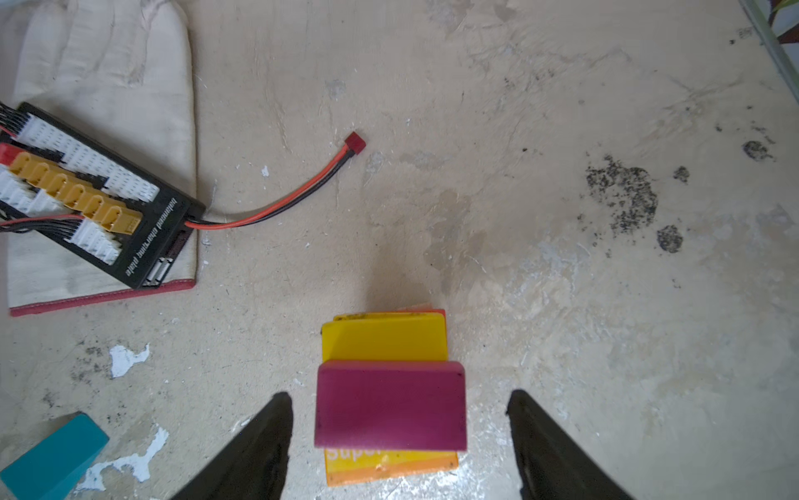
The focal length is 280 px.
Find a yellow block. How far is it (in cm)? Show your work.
Location: (385, 342)
Endpoints: (322, 340), (447, 334)
Size in the image = sqrt((447 - 322)^2 + (340 - 334)^2) = 125 px
True size: about 5.8 cm
Depth = focal length * true size / size in the image = 280 * 5.8 / 125 = 13.0 cm
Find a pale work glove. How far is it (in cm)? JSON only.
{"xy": [108, 65], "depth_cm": 22.3}
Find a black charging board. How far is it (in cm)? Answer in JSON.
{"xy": [95, 199], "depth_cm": 18.6}
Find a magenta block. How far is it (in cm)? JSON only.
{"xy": [391, 406], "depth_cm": 11.1}
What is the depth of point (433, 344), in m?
0.128
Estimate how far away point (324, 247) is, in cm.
21.3
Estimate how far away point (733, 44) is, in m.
0.226
